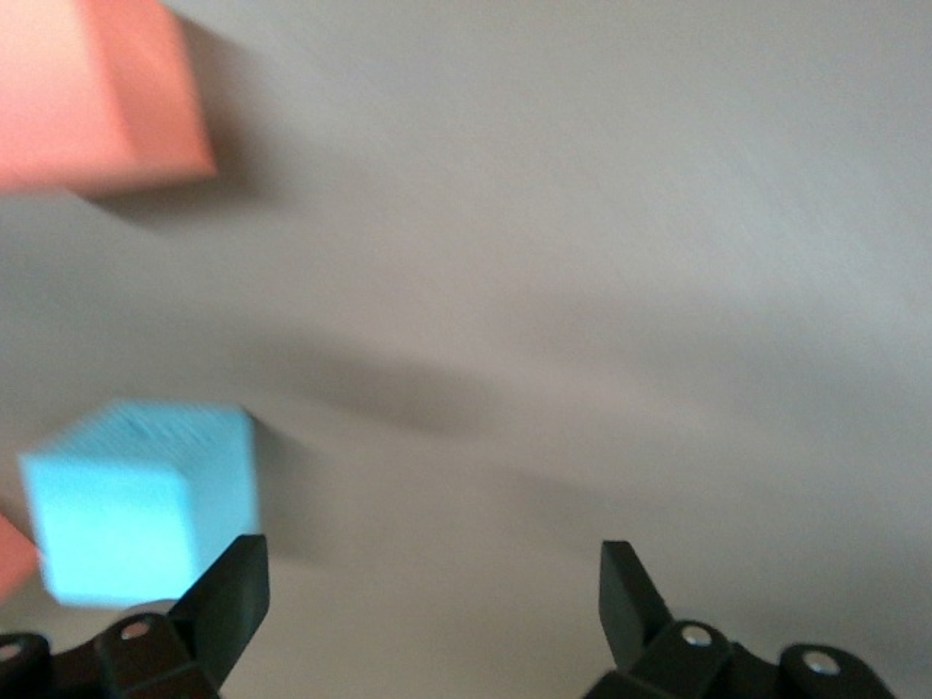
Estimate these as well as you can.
Query: What planar nudge makes the fingers point straight at the light-blue block at 140,494? No need to be exact. Spell it out.
Result: Four inches left; zero inches up
Query: How far should you strafe to line up with the pink block at 98,98? No need to be exact. Spell it out.
Result: Four inches left
Query: Please tell me how far I should go up or down in the gripper frame to center on the pink block at 98,98. No need to be exact. Spell it out.
Result: Five inches up
